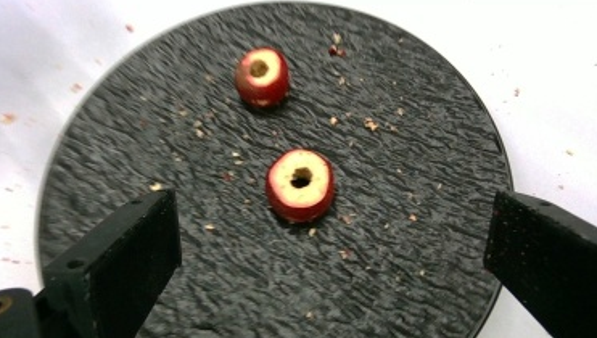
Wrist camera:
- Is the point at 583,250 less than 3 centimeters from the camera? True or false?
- false
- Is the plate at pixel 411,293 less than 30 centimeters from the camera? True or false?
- true
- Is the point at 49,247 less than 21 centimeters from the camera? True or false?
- true
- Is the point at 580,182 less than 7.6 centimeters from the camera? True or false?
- false
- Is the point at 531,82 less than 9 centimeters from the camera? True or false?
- false
